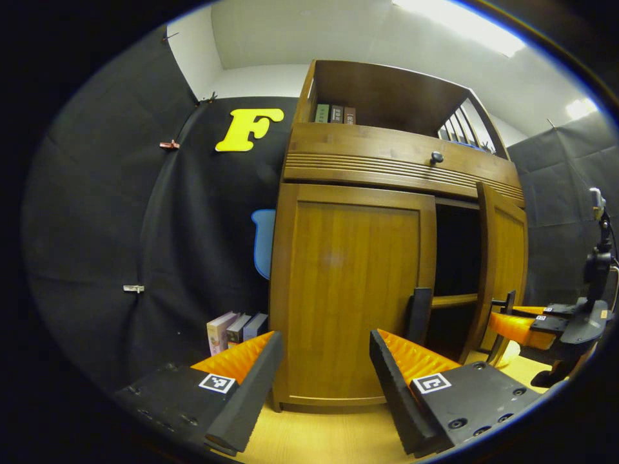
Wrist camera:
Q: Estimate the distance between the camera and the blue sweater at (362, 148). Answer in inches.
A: Can't see any blue sweater.
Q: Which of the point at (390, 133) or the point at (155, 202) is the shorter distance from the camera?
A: point at (390, 133)
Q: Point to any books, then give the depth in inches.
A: (334, 113), 24.8 inches
